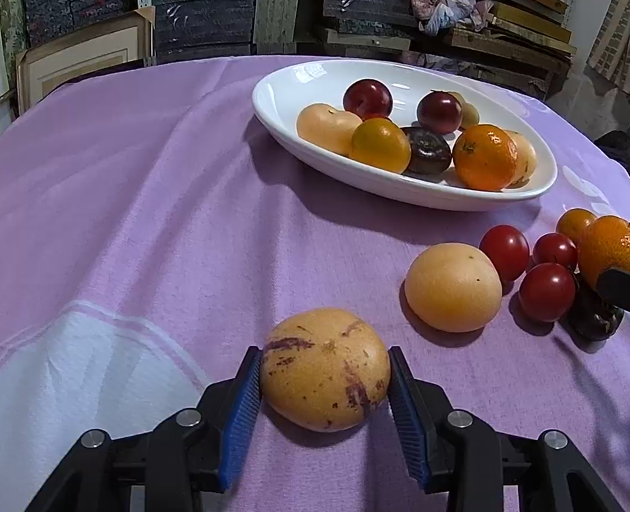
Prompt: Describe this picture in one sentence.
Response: A black gripper is around a round, tan item with dark purple patches on a purple cloth, with more round produce on the cloth and in a white dish behind it.

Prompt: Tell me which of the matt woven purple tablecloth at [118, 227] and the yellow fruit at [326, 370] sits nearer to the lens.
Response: Of the matt woven purple tablecloth at [118, 227] and the yellow fruit at [326, 370], the camera is closer to the yellow fruit.

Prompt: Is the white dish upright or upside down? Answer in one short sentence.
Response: The white dish is upright.

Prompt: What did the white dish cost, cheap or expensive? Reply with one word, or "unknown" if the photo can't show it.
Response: Unknown

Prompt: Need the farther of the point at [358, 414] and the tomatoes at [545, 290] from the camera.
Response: Comparing the point at [358, 414] with the tomatoes at [545, 290], the object at greater depth is the tomatoes at [545, 290].

